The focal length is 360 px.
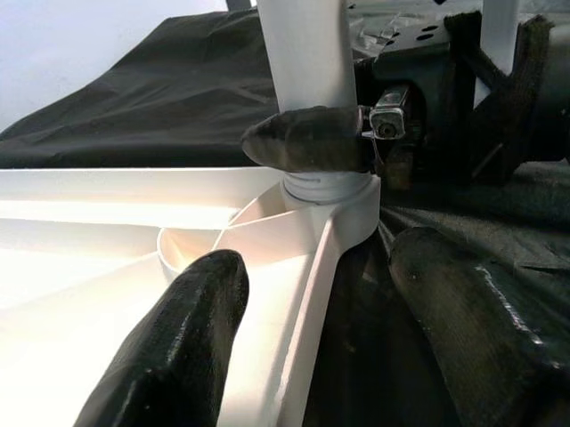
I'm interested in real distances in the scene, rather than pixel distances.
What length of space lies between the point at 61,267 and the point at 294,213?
0.171 m

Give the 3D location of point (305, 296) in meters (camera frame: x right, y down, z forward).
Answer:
(0.007, 0.031, 0.136)

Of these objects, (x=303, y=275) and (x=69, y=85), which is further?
(x=69, y=85)

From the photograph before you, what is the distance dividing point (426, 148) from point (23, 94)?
0.597 m

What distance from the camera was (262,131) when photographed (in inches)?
6.43

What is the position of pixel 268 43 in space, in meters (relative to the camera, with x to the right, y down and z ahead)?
(-0.008, -0.074, 0.153)

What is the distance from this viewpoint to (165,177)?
0.246 metres

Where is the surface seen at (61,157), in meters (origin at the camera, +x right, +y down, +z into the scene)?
(-0.225, -0.059, 0.354)

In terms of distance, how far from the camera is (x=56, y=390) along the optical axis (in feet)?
0.556

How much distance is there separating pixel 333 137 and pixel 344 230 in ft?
0.213

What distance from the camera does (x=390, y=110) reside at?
11.8cm

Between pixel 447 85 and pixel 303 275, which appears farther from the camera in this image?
pixel 303 275

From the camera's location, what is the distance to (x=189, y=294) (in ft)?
0.236

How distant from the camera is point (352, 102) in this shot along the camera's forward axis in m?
0.160

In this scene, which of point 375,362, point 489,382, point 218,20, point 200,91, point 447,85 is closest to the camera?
point 489,382

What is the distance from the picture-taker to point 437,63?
11.7 centimetres

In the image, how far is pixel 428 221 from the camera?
20.7 centimetres

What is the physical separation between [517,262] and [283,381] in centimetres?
13.6

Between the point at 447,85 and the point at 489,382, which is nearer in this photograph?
the point at 489,382

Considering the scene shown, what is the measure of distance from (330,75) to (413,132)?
4.8cm

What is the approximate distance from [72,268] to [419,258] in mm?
230

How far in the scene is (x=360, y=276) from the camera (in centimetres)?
18.7

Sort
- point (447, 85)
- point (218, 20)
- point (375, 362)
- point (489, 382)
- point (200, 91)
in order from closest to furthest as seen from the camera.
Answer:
1. point (489, 382)
2. point (447, 85)
3. point (375, 362)
4. point (200, 91)
5. point (218, 20)
